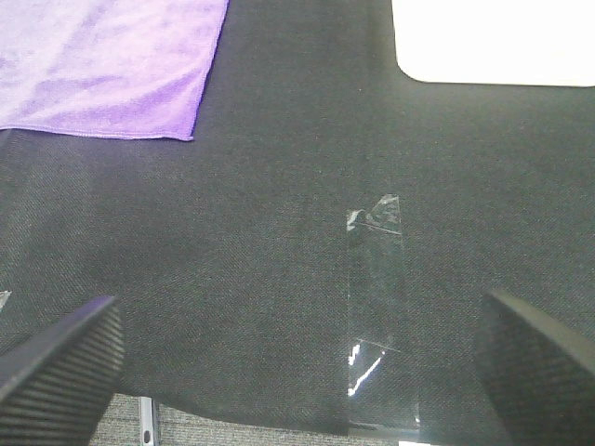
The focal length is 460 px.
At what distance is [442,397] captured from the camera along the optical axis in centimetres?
30.9

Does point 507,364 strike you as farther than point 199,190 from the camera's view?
No

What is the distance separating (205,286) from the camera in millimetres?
352

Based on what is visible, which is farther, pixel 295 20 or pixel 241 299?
pixel 295 20

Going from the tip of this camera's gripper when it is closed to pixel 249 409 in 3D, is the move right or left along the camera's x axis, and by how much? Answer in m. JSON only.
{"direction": "left", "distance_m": 0.032}

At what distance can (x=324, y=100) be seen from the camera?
18.09 inches

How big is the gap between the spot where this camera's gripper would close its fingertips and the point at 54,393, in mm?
56

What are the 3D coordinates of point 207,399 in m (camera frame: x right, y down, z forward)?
(-0.059, 0.127, 0.309)

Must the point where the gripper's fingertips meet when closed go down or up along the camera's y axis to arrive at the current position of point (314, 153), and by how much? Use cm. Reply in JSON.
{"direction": "up", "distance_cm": 8.0}

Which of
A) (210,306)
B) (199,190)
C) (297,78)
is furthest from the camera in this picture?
(297,78)

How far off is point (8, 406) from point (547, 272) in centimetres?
36.5

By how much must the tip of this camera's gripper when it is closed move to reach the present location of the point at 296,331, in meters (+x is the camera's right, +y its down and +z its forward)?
(-0.001, 0.058, 0.212)

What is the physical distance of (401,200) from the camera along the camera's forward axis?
1.288 ft

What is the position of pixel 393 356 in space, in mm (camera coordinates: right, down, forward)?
(66, 103, 323)

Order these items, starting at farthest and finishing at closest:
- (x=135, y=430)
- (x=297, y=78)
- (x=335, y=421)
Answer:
(x=135, y=430)
(x=297, y=78)
(x=335, y=421)

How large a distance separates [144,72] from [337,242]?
0.895 feet

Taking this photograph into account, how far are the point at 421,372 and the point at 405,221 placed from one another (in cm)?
11.9

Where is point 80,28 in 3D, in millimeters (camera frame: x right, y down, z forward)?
(-239, -197, 517)

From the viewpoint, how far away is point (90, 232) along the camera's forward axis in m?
0.378

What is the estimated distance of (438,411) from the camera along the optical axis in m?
0.304

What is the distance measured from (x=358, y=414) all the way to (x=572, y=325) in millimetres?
165

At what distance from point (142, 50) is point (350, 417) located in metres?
0.409

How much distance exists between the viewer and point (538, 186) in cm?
39.7

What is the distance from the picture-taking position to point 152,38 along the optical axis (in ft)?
1.669

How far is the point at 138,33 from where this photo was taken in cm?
51.2

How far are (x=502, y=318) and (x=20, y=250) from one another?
1.225ft

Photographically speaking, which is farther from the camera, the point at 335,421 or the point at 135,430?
the point at 135,430
